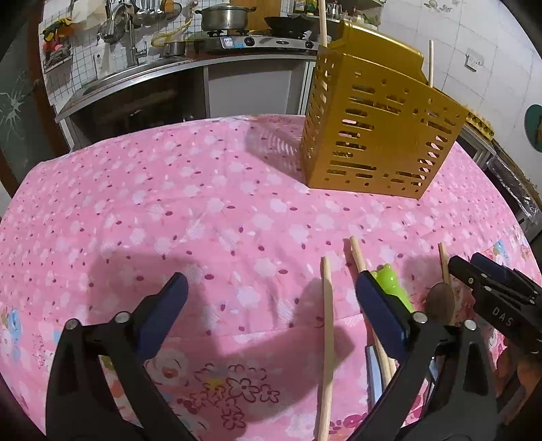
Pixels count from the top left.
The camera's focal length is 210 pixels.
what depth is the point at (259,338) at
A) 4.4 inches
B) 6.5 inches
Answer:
A
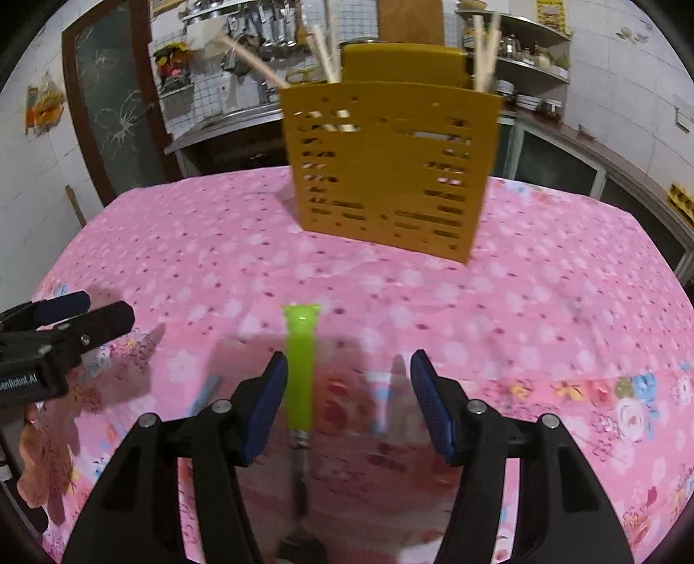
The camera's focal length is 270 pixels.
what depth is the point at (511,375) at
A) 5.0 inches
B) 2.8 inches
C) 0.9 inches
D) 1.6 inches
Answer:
A
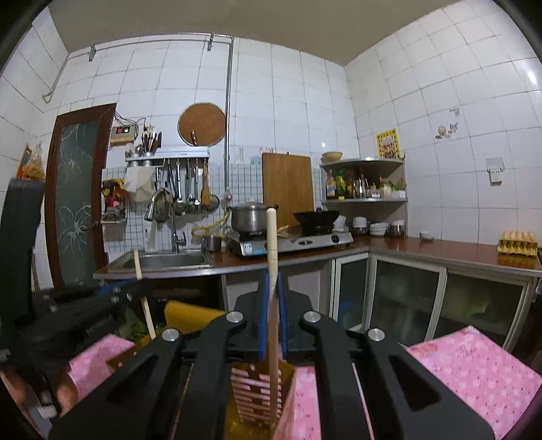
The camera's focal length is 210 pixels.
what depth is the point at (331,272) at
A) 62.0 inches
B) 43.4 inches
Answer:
B
